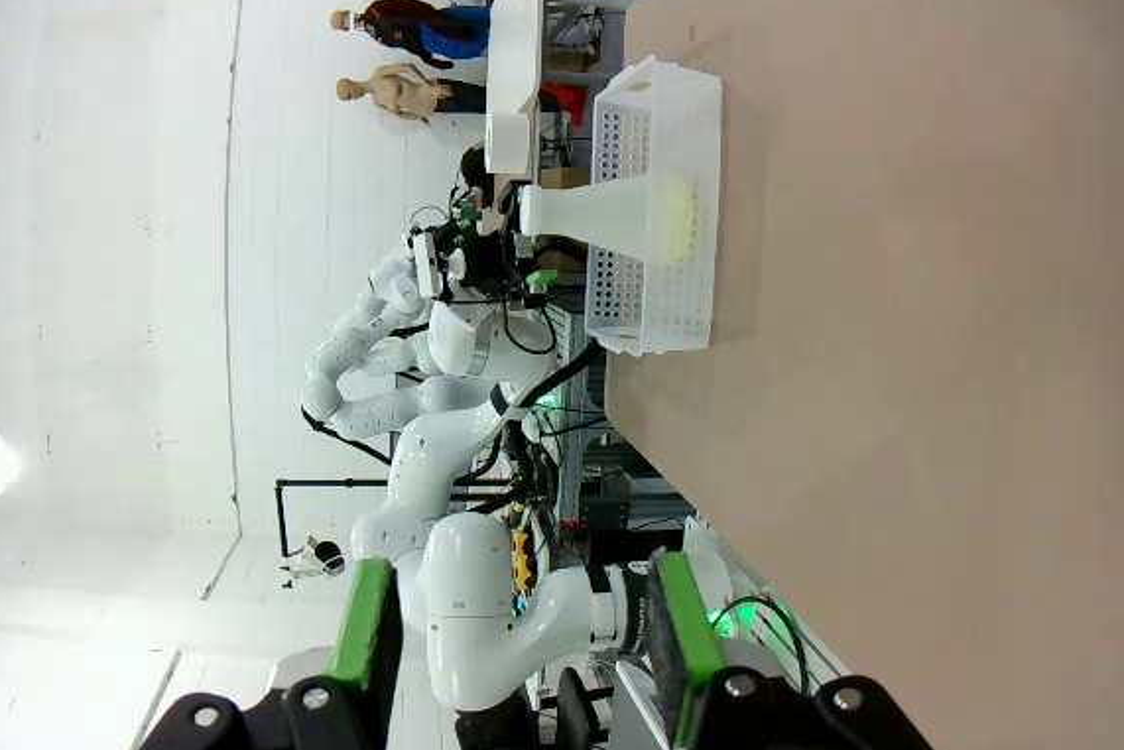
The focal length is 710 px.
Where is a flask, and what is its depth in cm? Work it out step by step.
Location: (601, 213)
Endpoints: (522, 220), (693, 220)
Size in the image = 693 - 522 = 171 px
Physical size: about 17.5 cm
Depth = focal length * physical size / size in the image = 710 * 17.5 / 171 = 72.7 cm
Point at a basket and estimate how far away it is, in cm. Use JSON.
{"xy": [652, 321], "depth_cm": 70.1}
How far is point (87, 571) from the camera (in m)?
4.100
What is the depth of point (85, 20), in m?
3.862
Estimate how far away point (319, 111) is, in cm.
439.7
